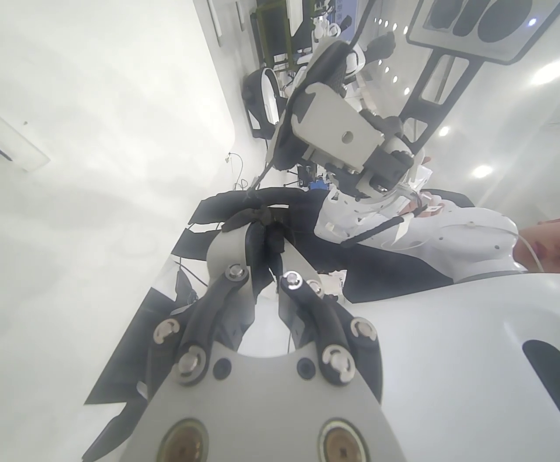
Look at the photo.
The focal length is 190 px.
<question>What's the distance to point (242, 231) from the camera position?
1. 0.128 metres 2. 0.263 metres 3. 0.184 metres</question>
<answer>1</answer>
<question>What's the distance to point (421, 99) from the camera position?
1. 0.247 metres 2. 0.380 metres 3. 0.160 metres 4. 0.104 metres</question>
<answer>3</answer>
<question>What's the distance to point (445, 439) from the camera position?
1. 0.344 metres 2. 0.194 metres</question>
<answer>2</answer>
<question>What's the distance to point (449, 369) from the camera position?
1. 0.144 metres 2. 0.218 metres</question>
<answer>2</answer>
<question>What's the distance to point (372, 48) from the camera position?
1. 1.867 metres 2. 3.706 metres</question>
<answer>1</answer>
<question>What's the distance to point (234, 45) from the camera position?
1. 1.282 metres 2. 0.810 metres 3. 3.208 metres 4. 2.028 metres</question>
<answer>4</answer>
